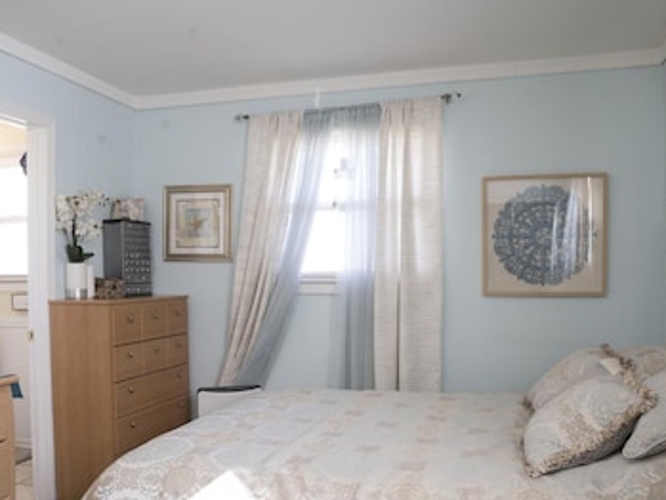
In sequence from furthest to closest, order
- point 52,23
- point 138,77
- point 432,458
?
point 138,77 → point 52,23 → point 432,458

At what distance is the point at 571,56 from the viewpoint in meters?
3.28

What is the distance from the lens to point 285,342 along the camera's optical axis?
375 cm

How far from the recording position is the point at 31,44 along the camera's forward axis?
3271 millimetres

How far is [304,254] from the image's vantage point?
370cm

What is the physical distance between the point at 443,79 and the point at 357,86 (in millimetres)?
560

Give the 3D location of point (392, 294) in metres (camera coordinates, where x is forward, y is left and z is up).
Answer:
(3.45, -0.38, -0.30)

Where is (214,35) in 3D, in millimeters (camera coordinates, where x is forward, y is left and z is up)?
(3115, 635, 1149)

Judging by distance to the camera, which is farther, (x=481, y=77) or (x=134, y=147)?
(x=134, y=147)

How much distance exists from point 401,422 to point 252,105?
2.53 m

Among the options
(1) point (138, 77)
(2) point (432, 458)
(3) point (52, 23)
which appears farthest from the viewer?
(1) point (138, 77)

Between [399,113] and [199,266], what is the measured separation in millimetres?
1764

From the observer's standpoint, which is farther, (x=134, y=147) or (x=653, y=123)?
(x=134, y=147)

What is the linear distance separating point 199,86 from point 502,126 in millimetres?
2066

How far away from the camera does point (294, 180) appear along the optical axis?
3.74 metres

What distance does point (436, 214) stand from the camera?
11.3 feet

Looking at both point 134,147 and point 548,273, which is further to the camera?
point 134,147

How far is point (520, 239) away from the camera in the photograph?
10.9ft

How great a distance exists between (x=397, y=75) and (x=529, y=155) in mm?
980

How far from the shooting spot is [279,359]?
3750 millimetres

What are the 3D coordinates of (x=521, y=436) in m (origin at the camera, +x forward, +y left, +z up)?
(2.03, -0.74, -0.73)

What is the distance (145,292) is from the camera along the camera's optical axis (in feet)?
12.7

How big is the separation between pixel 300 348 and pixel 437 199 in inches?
53.3
